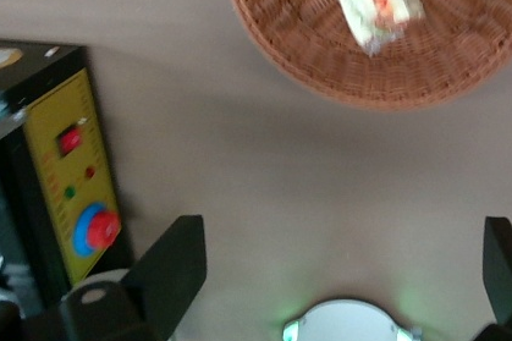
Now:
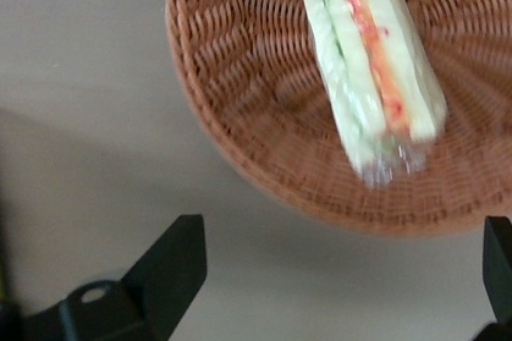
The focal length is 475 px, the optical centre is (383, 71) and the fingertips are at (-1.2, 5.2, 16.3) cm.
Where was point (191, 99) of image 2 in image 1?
[243, 19]
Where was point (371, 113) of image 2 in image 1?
[367, 6]
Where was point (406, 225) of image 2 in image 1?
[402, 100]
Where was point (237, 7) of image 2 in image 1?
out of view
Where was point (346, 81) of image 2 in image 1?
out of view
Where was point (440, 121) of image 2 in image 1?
[414, 13]
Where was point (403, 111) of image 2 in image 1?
[388, 4]
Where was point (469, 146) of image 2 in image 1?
[445, 42]
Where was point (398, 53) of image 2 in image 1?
out of view
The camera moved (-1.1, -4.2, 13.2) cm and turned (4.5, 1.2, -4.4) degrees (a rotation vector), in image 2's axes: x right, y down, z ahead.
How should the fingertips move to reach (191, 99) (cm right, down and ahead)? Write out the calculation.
In image 1: (243, 19)
Lens distortion: small
Corrected for the turn = (243, 19) rotated by (-4.5, -1.2, 4.4) degrees = (236, 45)
Disparity in y = 45 - 99 = -54 px
Pixels from centre = 45 - 71 = -26 px
Depth = (focal length * move down - pixels from centre * move ahead) / disparity = (475 * (-4.2) - (-26) * 13.2) / (-54) = (-1995 - (-343.2)) / (-54) = -1651.8 / (-54) = 30.6 cm
Right of the camera = (x - centre x) * depth / focal length = (191 - 383) * 30.6 / 475 = -12.4 cm
Down from the camera = (y - centre y) * depth / focal length = (99 - 71) * 30.6 / 475 = 1.8 cm
Offset = (right, down, depth) - fingertips = (-12.4, 1.8, 30.6) - (-1.2, 5.2, 16.3) = (-11.2, -3.4, 14.3) cm
Between the fingers? no
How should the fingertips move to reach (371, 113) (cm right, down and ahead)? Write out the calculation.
In image 1: (367, 6)
Lens distortion: small
Corrected for the turn = (367, 6) rotated by (-4.5, -1.2, 4.4) degrees = (361, 42)
Disparity in y = 42 - 113 = -71 px
Pixels from centre = 42 - 71 = -29 px
Depth = (focal length * move down - pixels from centre * move ahead) / disparity = (475 * (-4.2) - (-29) * 13.2) / (-71) = (-1995 - (-382.8)) / (-71) = -1612.2 / (-71) = 22.7 cm
Right of the camera = (x - centre x) * depth / focal length = (371 - 383) * 22.7 / 475 = -0.6 cm
Down from the camera = (y - centre y) * depth / focal length = (113 - 71) * 22.7 / 475 = 2.0 cm
Offset = (right, down, depth) - fingertips = (-0.6, 2.0, 22.7) - (-1.2, 5.2, 16.3) = (0.6, -3.2, 6.4) cm
Between the fingers? no
